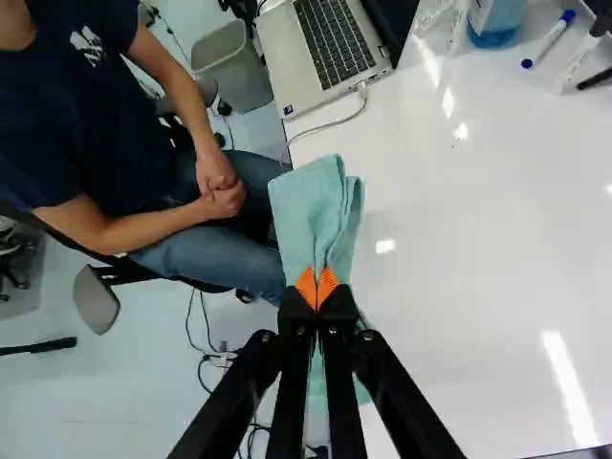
Who's farther from the camera here, the surface at (542, 301) or the surface at (185, 159)?

surface at (185, 159)

Tell me the distance between the camera and the surface at (469, 34). (Unit: meters) No need to be exact.

0.4

Give me the depth of the surface at (167, 358). (Unit: meters) No need to be exact.

1.4

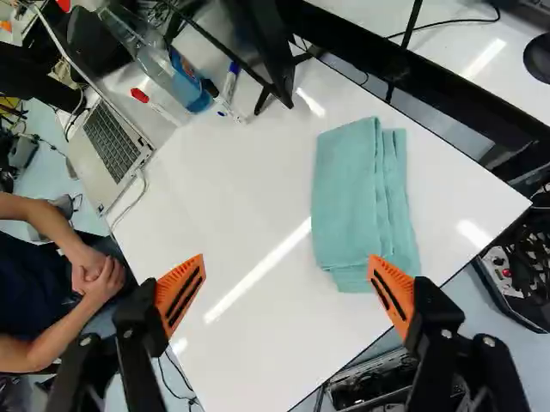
Who's farther from the camera here, the surface at (453, 283) or the surface at (308, 82)?

surface at (453, 283)

Tell me the distance between the camera and the surface at (351, 314). (Unit: meters) No need to be exact.

0.3

Give me the depth of the surface at (327, 64). (Unit: meters) No need to be exact.

0.4

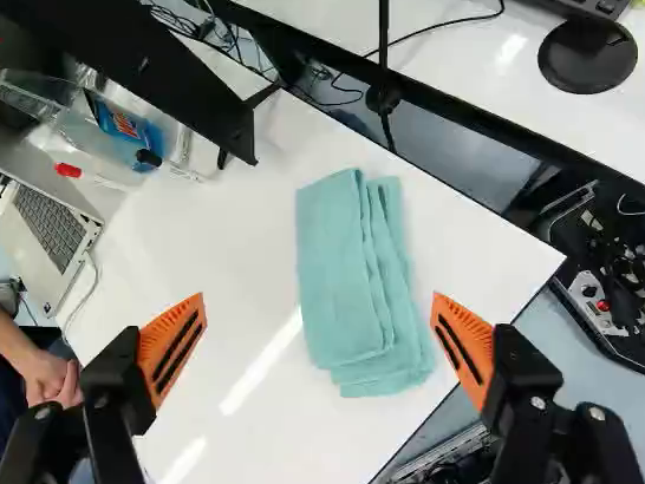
Who's farther from the camera here, the surface at (626, 139) or the surface at (281, 174)?

surface at (281, 174)

Tell me the distance between the camera and the surface at (408, 169). (Unit: meters) No need to be exact.

0.3

Give me the depth of the surface at (287, 158). (Unit: meters) No need to be exact.

0.4

